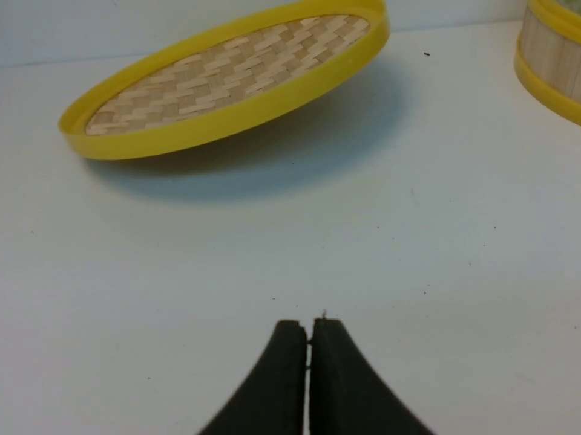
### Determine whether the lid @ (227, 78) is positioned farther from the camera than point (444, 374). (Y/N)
Y

